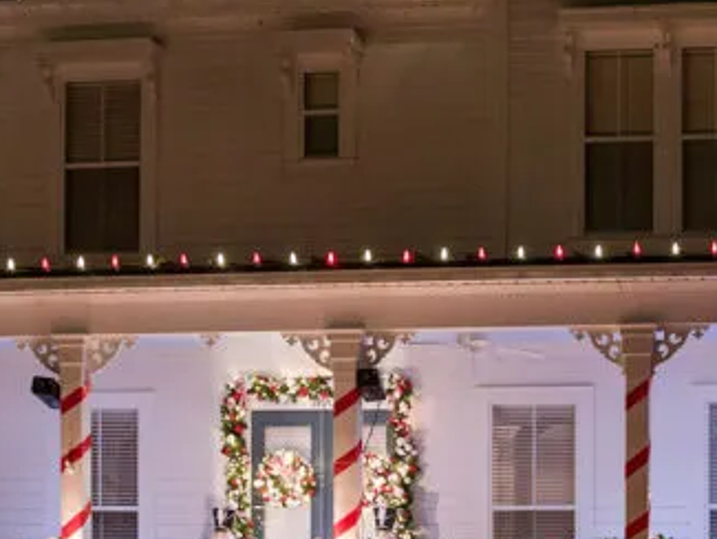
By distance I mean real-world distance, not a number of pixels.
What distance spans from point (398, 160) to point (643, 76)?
2464 millimetres

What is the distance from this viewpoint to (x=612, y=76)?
61.0 ft

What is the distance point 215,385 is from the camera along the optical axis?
1979cm

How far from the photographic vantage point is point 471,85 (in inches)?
743

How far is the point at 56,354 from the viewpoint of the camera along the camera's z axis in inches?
687

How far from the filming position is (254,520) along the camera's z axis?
1943cm

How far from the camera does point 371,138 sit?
19.0 m

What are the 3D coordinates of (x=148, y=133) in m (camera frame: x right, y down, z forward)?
(-2.08, -1.35, 19.33)

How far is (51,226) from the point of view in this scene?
19427mm

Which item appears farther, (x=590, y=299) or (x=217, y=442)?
(x=217, y=442)

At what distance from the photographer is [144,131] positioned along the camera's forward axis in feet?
63.4

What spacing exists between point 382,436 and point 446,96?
3453mm

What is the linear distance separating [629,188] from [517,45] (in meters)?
1.73

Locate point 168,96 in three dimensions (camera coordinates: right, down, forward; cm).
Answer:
(-189, -172, 1941)

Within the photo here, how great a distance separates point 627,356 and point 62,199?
6.14m

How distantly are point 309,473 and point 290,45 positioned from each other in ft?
13.9

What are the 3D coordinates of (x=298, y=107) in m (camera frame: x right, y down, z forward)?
(-0.58, -1.59, 19.13)

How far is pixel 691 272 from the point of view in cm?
1627

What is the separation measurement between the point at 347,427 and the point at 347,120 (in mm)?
3535
